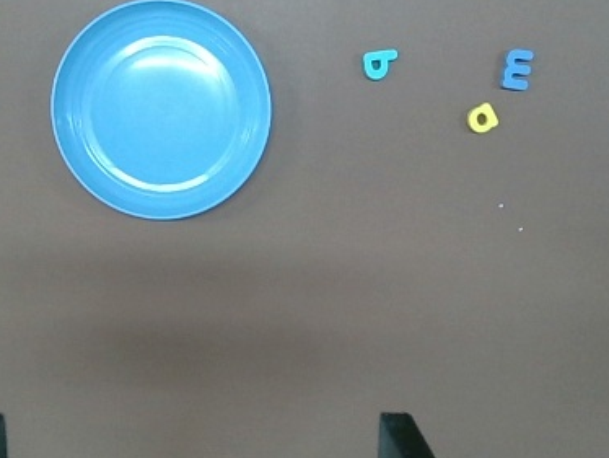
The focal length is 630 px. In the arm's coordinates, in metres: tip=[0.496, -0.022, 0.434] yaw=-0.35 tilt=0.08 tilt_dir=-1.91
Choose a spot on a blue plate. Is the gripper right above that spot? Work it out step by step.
Blue plate: pixel (162, 111)
Where the gripper would land: (223, 179)
Gap right in the picture ≈ -0.056 m
Gap up in the picture ≈ 0.063 m
Picture right, in the arm's axes = (cos(yaw), sin(yaw)) = (cos(-0.35), sin(-0.35)) = (0.939, -0.343)
Picture up, in the arm's axes = (-sin(yaw), cos(yaw)) = (0.343, 0.939)
Move = gap right × picture right + gap up × picture up = -0.056 × (0.939, -0.343) + 0.063 × (0.343, 0.939) = (-0.031, 0.078) m
New position = tip + move = (0.496, -0.022) + (-0.031, 0.078) = (0.465, 0.056) m
Distance to move = √((-0.031)² + 0.078²) = 0.084 m
Lined up (within 0.02 m)? 0.084 ≥ 0.02, so no
